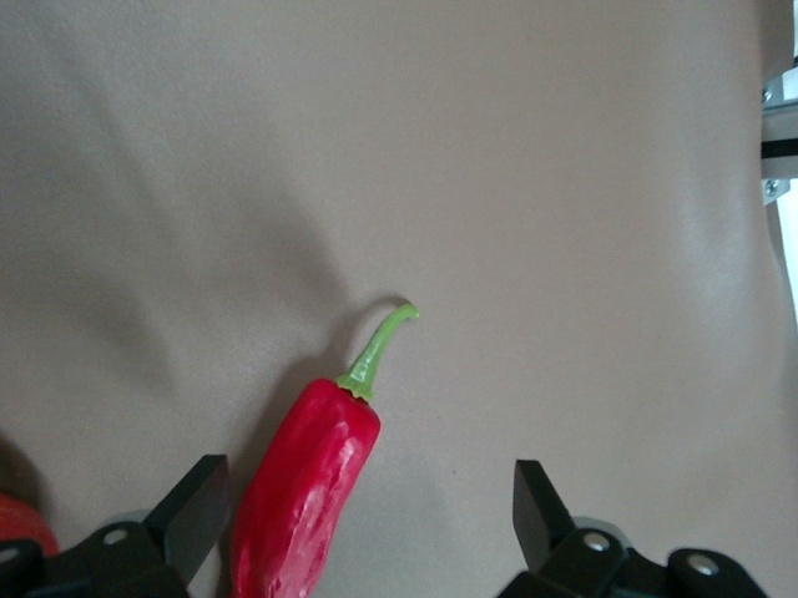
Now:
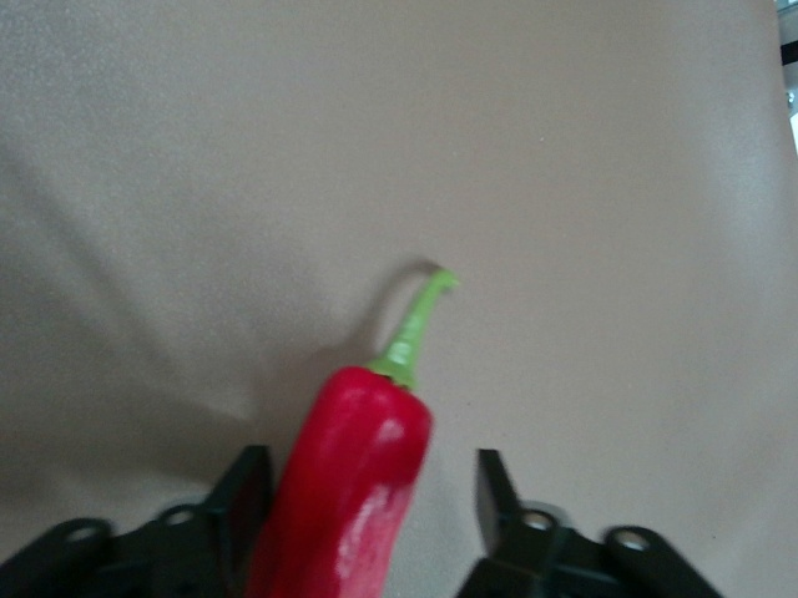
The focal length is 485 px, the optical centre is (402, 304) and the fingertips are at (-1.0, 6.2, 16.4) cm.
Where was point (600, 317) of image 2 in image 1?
[563, 359]
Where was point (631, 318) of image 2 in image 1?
[592, 363]
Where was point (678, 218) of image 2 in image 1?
[646, 283]
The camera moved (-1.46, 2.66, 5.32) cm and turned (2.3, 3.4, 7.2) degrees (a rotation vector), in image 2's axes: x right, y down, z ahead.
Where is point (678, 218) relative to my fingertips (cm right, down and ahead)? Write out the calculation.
In image 1: (646, 283)
Lens distortion: small
Corrected for the turn = (646, 283) rotated by (-2.3, -3.4, -7.2) degrees = (607, 275)
Parallax in x = 607 - 678 = -71 px
Pixels from centre = 607 - 402 = 205 px
Depth = (focal length * move right - pixels from centre * move ahead) / parallax = (485 * (-1.46) - 205 * 5.32) / (-71) = (-708.1 - 1090.6) / (-71) = -1798.7 / (-71) = 25.3 cm
Right of the camera = (x - centre x) * depth / focal length = (678 - 402) * 25.3 / 485 = 14.4 cm
Down from the camera = (y - centre y) * depth / focal length = (218 - 304) * 25.3 / 485 = -4.5 cm
From the fingertips = (right, down, depth) - fingertips = (14.4, -4.5, 25.3) - (-1.0, 6.2, 16.4) = (15.4, -10.7, 8.9) cm
Between the fingers? no
